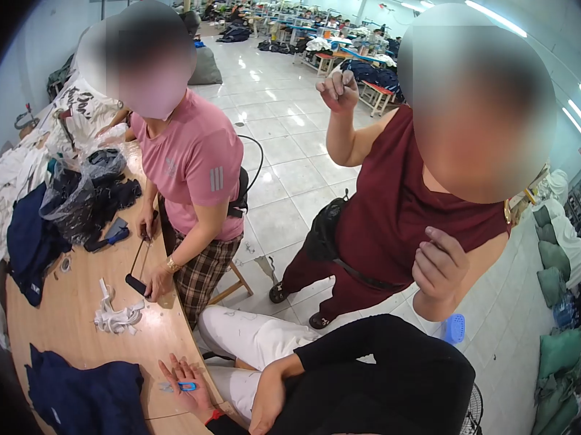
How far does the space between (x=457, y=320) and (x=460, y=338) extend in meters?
0.17

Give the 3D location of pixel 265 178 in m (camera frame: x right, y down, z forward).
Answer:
(-0.235, -0.358, 2.048)

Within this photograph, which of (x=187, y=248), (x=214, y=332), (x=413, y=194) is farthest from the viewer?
(x=214, y=332)

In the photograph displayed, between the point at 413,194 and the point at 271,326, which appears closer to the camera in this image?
the point at 413,194

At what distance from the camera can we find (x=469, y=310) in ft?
5.56

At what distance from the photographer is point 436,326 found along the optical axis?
1.42 meters

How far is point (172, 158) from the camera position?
0.42 m

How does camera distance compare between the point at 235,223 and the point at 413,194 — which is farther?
the point at 235,223

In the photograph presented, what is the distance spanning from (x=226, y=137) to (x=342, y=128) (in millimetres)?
276

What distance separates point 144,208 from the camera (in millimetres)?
639

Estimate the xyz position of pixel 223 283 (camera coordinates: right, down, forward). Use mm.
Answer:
(-470, 461, 1464)

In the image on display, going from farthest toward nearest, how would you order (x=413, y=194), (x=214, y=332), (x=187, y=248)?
(x=214, y=332)
(x=187, y=248)
(x=413, y=194)

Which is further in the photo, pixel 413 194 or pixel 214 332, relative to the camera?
pixel 214 332

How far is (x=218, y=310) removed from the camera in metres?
0.67

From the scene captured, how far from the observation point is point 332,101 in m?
0.42

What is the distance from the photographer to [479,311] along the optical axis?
1619 mm

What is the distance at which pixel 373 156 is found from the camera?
0.45 meters

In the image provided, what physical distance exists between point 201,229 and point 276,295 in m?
1.00

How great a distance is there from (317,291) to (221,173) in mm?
1292

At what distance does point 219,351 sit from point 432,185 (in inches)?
31.30

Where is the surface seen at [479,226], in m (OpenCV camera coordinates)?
(0.341, 0.017, 0.299)

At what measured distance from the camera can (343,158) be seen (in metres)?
0.60

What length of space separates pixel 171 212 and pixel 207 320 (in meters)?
0.36
